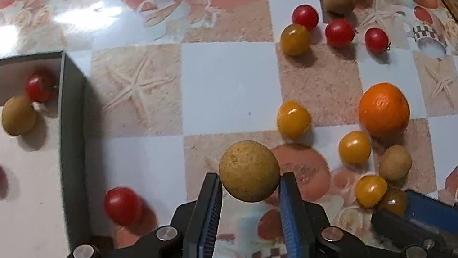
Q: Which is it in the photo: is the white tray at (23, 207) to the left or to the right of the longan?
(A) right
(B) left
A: B
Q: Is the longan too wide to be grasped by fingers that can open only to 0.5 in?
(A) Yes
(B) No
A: A
